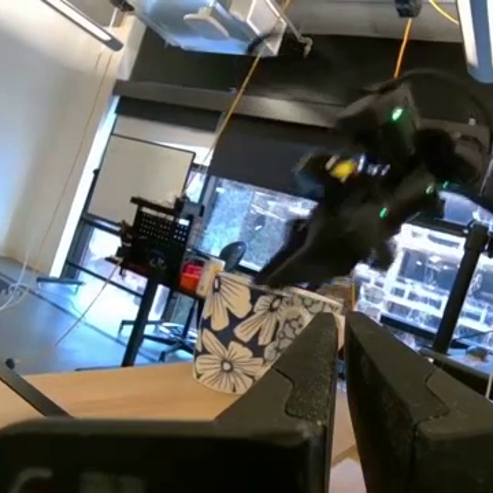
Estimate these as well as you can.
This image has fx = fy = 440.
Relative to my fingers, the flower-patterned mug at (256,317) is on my left.
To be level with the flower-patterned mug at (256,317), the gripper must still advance 28 centimetres.
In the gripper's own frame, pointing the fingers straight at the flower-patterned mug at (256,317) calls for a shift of 5 centimetres left and 15 centimetres down.
